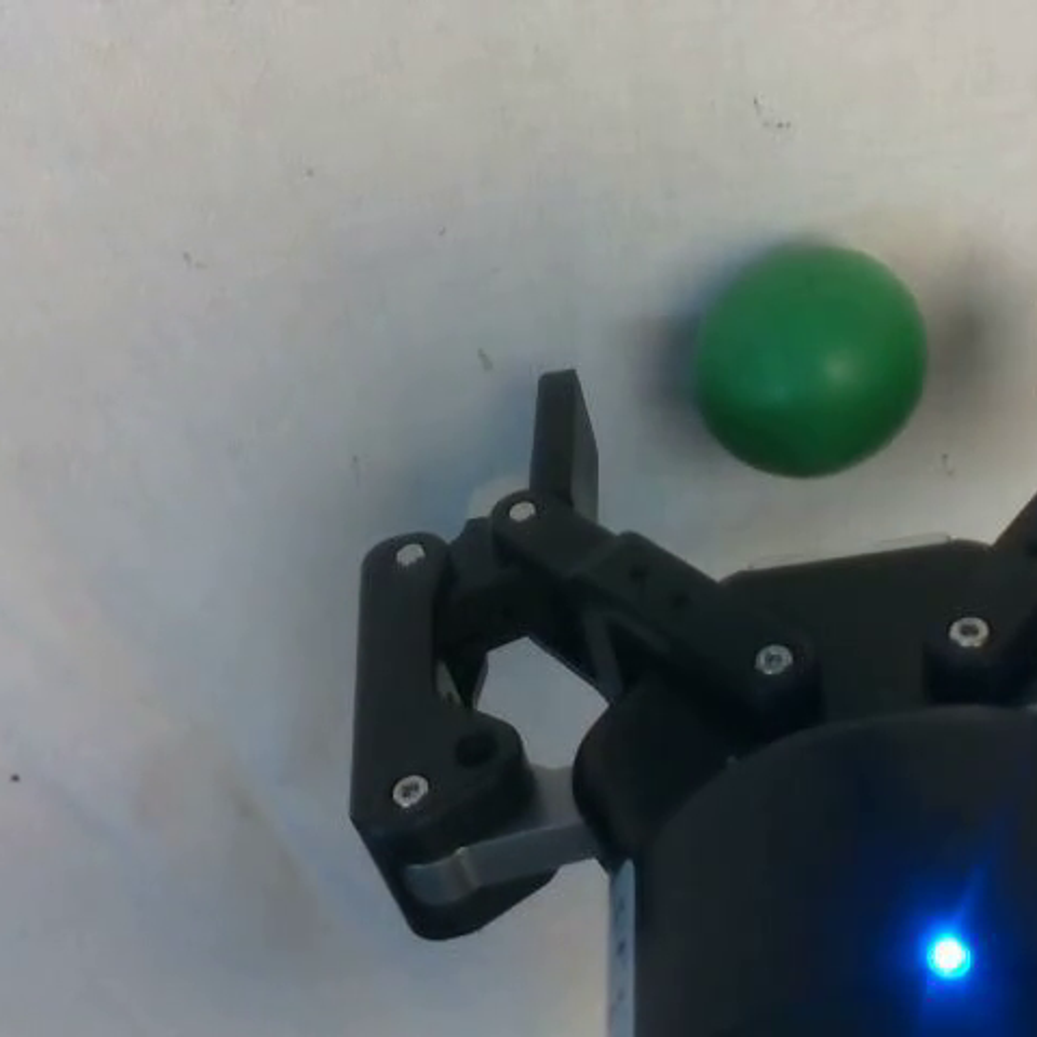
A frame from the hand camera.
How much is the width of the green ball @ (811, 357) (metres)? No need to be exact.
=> 0.04 m
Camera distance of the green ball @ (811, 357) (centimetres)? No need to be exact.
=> 23 cm
